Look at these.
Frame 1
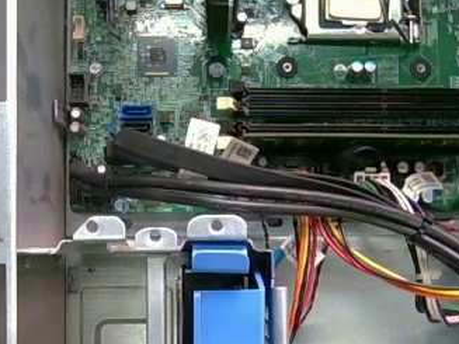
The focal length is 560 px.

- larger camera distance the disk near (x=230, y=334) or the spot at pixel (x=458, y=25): The spot at pixel (x=458, y=25).
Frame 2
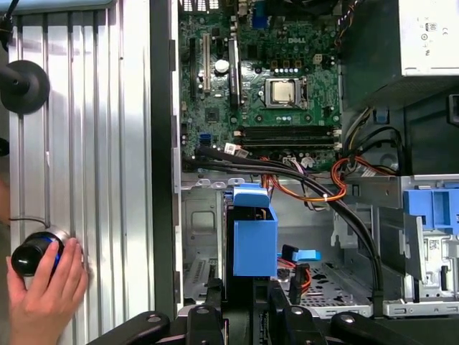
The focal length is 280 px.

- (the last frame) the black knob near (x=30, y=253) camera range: 38.8 centimeters.
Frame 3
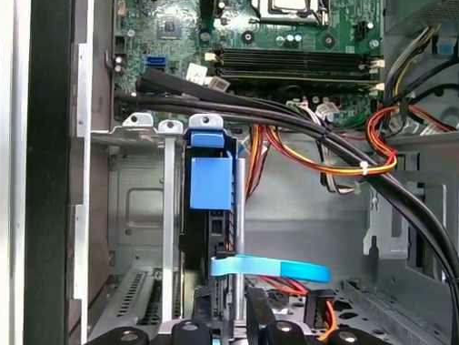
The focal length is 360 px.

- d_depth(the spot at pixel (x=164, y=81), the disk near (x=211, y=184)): 7.3 centimeters.
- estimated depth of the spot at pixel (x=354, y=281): 35.5 centimeters.
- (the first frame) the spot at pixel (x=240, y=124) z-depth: 29.8 centimeters.
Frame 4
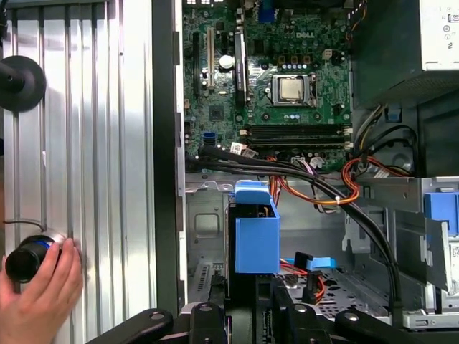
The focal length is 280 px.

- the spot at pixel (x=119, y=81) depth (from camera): 42.8 centimeters.
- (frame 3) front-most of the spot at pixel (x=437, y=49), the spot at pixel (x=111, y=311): The spot at pixel (x=111, y=311).
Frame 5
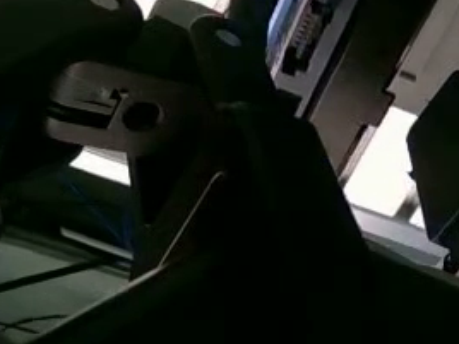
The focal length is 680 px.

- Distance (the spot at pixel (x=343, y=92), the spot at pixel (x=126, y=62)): 4.7 centimeters.
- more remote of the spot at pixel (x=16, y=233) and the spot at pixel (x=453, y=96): The spot at pixel (x=16, y=233).
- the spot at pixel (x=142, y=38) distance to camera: 11.2 centimeters.
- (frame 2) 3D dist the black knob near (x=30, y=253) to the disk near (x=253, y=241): 39.4 centimeters.
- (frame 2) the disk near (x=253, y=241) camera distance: 12.8 centimeters.
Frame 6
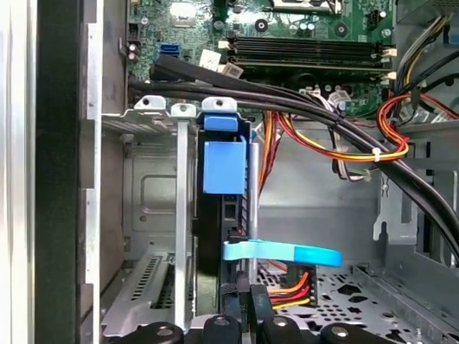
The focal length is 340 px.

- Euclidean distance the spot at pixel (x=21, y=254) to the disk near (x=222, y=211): 24.9 centimeters.
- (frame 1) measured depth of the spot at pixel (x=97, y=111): 30.8 centimeters.
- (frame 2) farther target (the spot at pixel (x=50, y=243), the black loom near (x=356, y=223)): The spot at pixel (x=50, y=243).
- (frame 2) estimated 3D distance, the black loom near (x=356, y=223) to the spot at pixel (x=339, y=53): 27.0 centimeters.
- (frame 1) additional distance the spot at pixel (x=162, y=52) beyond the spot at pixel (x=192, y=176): 7.3 centimeters.
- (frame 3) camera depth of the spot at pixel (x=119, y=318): 21.9 centimeters.
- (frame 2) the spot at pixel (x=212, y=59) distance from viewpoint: 42.8 centimeters.
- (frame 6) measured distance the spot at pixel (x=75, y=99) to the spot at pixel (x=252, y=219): 10.4 centimeters.
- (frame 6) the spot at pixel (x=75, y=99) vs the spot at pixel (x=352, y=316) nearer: The spot at pixel (x=75, y=99).
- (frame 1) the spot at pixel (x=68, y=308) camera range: 30.4 centimeters.
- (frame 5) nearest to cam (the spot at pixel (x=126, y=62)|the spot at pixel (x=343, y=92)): The spot at pixel (x=126, y=62).
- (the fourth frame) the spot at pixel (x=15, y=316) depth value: 34.9 centimeters.
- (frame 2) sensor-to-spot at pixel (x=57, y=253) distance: 40.8 centimeters.
